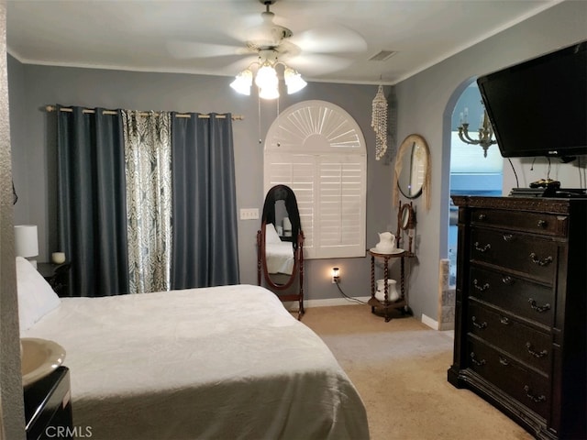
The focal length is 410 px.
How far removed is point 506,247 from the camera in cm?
244

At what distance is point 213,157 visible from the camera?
4.16 metres

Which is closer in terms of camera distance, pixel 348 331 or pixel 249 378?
pixel 249 378

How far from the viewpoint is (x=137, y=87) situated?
410cm

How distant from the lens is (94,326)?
7.68ft

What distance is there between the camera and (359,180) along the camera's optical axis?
4711 millimetres

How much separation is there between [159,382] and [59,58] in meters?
3.41

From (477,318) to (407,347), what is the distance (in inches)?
38.6

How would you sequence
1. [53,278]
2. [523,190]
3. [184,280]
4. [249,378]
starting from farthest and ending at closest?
[184,280] > [53,278] > [523,190] > [249,378]

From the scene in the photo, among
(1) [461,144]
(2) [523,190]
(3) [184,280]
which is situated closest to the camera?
(2) [523,190]

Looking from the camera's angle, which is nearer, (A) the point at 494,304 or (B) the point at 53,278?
(A) the point at 494,304

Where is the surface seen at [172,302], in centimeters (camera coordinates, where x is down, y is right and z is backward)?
(57, -83, -280)

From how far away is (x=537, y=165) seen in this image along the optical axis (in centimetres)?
277

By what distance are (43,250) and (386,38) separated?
12.0 feet

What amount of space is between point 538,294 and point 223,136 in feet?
10.3

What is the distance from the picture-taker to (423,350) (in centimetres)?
348

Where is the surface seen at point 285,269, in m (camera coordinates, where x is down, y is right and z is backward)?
(0.55, -0.09, -4.49)

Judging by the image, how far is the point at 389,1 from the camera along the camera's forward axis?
2.55 meters

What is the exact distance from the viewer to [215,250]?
4.21 meters

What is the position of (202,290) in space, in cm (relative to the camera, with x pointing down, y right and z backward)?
(53, -69, -309)

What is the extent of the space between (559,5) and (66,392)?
322cm

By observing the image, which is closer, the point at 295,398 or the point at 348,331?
the point at 295,398

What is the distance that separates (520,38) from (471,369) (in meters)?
2.32
